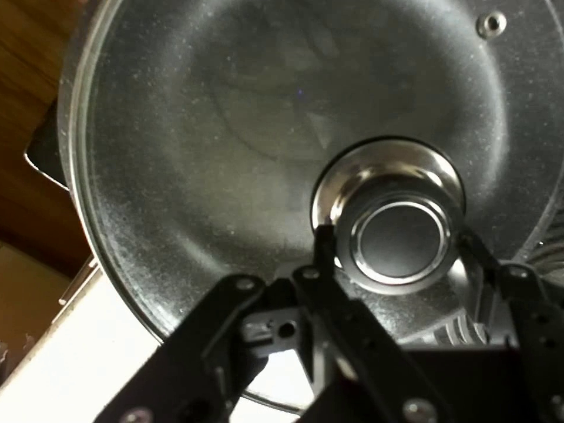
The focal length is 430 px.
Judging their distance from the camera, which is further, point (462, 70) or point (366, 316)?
point (462, 70)

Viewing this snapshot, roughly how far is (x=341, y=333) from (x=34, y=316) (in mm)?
1261

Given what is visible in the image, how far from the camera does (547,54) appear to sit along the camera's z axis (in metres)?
0.200

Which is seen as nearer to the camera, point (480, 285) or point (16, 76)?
point (480, 285)

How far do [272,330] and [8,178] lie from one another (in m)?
1.366

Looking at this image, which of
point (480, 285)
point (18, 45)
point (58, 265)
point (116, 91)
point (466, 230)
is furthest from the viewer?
point (58, 265)

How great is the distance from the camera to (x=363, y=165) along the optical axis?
180 mm

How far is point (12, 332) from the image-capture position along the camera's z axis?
1081 millimetres

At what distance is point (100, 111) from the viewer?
0.216 metres

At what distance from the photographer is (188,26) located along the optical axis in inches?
8.31

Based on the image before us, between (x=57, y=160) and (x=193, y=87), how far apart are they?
0.397 ft

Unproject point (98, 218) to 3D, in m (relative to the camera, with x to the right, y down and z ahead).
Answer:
(-0.096, 0.004, 0.235)

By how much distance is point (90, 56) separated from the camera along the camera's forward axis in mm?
201

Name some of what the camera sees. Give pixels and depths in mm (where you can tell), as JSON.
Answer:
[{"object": "glass lid", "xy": [289, 106]}, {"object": "knob", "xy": [400, 240], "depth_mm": 165}]

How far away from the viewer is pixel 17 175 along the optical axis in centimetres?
124.9

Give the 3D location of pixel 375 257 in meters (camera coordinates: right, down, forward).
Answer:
(0.037, 0.018, 0.167)

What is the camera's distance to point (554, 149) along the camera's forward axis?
222 millimetres

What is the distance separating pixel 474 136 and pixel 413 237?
0.341ft
